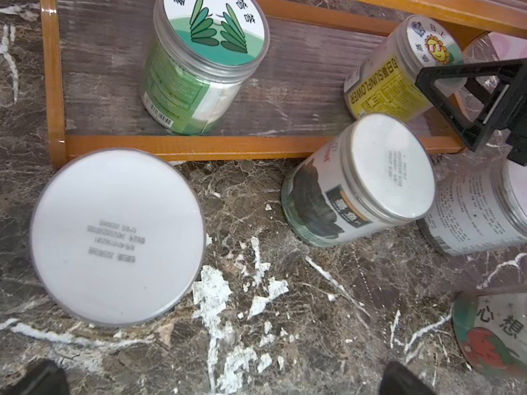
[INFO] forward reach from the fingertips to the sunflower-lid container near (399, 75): 26.8 centimetres
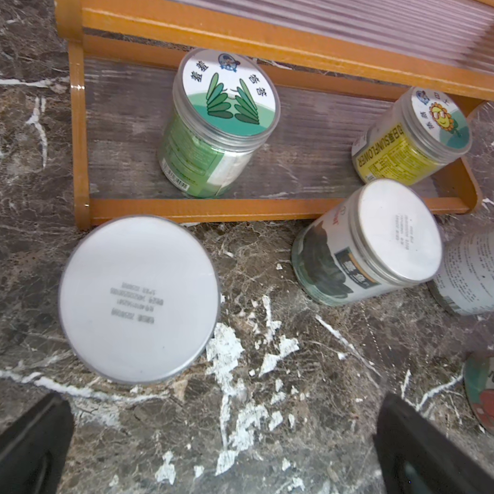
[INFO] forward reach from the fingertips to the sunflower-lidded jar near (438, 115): 27.2 centimetres
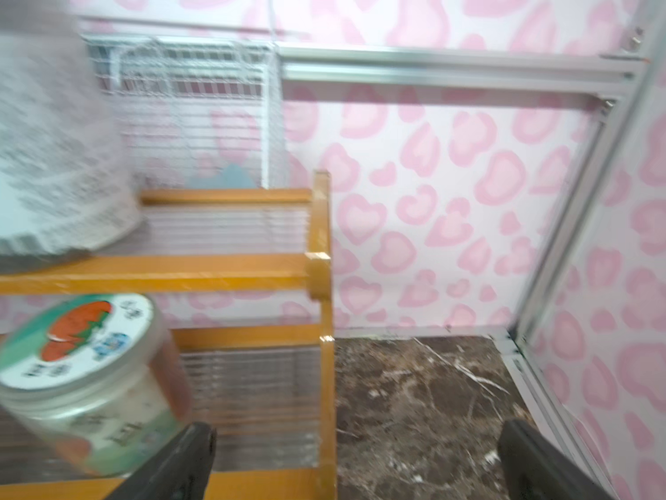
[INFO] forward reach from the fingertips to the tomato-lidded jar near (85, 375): 5.5 centimetres
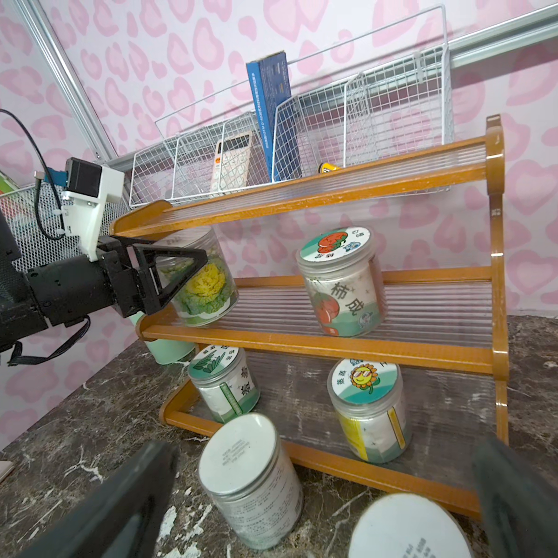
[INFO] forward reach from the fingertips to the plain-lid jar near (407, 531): 6.5 centimetres
